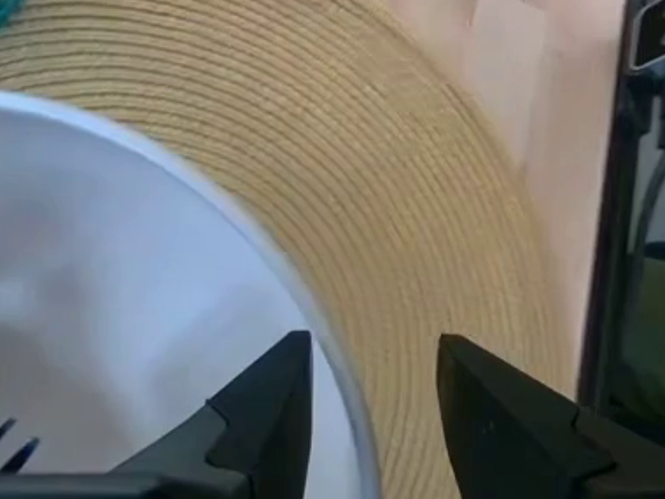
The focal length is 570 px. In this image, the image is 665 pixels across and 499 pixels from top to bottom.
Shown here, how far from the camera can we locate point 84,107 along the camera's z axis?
0.680 ft

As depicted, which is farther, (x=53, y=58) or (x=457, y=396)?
(x=53, y=58)

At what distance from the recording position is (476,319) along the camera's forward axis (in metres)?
0.253

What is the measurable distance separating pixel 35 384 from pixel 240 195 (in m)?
0.098

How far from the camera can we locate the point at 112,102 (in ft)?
0.692

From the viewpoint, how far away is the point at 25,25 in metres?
0.206

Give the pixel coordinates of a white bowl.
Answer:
(32, 277)

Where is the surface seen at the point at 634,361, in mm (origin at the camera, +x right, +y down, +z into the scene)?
(349, 130, 648)

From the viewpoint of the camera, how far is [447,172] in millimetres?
263

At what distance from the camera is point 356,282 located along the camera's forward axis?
23.4 centimetres

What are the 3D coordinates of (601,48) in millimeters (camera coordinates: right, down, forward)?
(153, -115, 323)

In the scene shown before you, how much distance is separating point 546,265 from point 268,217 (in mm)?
140

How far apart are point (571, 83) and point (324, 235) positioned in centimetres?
17.5

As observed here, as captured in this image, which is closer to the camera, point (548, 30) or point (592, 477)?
point (592, 477)

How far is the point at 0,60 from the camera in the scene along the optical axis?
200mm

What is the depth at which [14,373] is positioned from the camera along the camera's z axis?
6.85 inches

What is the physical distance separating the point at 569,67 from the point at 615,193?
2.90 inches

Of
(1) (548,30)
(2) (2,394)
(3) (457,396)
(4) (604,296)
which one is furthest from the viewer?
(1) (548,30)
